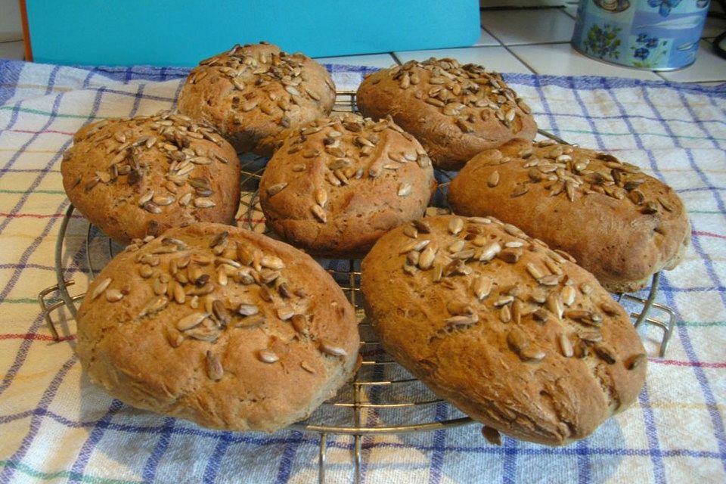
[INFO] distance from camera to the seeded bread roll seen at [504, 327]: 32 centimeters
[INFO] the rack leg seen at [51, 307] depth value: 37 centimeters
